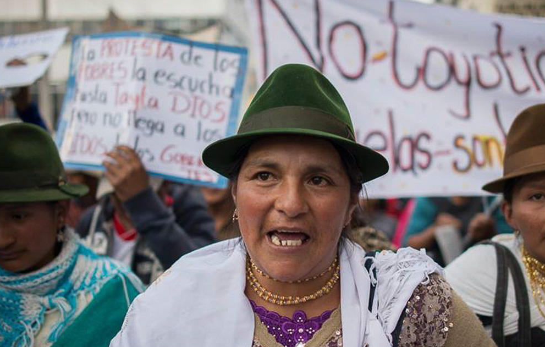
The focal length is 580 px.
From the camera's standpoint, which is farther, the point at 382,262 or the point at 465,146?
the point at 465,146

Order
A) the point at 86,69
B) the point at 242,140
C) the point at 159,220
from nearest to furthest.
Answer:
1. the point at 242,140
2. the point at 159,220
3. the point at 86,69

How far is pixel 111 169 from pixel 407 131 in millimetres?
1732

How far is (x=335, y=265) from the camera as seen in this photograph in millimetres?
1915

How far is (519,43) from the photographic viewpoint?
363 centimetres

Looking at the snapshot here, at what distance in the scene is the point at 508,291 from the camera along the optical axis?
93.5 inches

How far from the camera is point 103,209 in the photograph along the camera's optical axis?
337cm

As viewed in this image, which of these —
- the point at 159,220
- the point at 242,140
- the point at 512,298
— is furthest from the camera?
the point at 159,220

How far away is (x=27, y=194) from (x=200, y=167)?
1.08 m

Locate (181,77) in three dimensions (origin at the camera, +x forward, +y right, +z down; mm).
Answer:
(3379, -528, -558)

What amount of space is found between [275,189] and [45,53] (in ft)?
7.97

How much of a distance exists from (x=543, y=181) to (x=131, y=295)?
5.73ft

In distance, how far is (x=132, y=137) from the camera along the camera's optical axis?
10.5 feet

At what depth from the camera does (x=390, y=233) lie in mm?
5054

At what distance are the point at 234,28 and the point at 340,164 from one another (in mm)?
39893

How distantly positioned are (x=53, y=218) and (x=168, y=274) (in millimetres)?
799

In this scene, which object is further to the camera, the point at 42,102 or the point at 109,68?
the point at 42,102

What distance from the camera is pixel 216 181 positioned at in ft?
10.6

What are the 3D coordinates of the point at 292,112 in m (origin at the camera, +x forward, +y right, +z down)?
(1.72, 0.06, -0.18)

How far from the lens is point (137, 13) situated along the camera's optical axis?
3500cm

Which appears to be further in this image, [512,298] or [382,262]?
[512,298]

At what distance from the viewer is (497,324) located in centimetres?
232

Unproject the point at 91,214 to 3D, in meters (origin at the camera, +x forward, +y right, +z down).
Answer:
(3.47, -1.07, 0.24)
